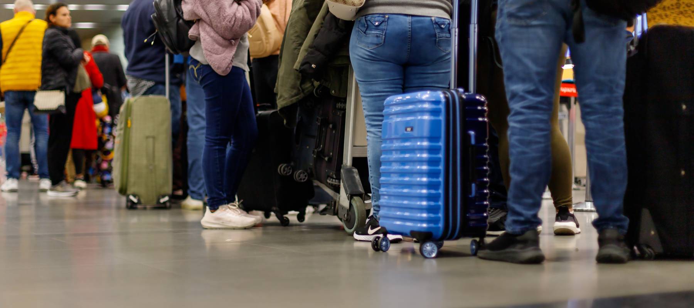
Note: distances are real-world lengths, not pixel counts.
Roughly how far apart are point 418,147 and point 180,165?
12.3 ft

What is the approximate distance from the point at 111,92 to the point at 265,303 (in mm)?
7648

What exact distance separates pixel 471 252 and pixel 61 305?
1309 millimetres

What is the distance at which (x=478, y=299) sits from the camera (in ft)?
5.01

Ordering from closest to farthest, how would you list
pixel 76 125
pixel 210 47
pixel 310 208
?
1. pixel 210 47
2. pixel 310 208
3. pixel 76 125

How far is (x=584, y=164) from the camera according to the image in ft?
28.5

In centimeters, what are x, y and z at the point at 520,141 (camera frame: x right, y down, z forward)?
(53, -4, 210)

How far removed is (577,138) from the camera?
8.77 m

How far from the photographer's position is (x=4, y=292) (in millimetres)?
1661

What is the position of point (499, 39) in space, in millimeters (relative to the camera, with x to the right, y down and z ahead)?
(482, -363, 2164)

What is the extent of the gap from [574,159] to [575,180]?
0.73 metres

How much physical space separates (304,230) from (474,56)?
135 cm

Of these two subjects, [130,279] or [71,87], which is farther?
[71,87]

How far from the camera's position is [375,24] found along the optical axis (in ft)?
8.24

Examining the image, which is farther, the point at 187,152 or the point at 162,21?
the point at 187,152

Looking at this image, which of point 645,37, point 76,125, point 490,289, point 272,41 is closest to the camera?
point 490,289

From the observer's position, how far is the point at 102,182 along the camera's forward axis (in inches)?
340

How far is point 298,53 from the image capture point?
10.4 feet

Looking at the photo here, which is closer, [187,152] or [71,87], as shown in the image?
[187,152]

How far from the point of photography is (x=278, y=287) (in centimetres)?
169

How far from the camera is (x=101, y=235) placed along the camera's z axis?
10.1 feet

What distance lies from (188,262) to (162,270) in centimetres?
19

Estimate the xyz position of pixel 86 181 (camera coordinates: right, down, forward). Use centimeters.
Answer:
(-364, 39, 958)
